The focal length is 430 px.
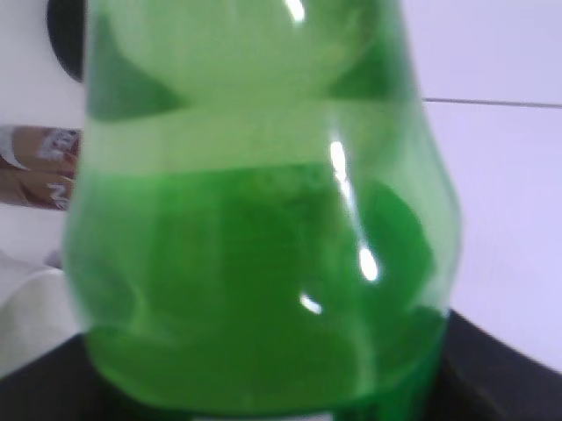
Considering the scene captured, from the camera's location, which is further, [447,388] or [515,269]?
[515,269]

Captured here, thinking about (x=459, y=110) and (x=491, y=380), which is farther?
(x=459, y=110)

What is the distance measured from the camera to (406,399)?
0.255 feet

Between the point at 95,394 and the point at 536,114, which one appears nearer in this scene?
the point at 95,394

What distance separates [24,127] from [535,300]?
17.14 inches

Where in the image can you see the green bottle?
(263, 246)

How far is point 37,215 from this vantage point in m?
0.30

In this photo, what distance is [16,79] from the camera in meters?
0.29

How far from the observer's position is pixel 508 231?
417 millimetres

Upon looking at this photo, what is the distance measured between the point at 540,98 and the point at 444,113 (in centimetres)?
9.8

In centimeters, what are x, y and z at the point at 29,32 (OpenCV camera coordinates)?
(-17.5, -11.3, 30.0)

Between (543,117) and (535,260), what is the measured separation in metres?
0.15

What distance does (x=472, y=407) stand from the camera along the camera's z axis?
55 mm

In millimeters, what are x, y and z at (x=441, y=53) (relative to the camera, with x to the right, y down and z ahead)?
(174, -155, 476)

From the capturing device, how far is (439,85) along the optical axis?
18.41 inches

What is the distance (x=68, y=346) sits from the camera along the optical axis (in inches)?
2.97

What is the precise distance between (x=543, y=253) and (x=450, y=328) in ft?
1.29

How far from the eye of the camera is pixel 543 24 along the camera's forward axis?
46.8cm
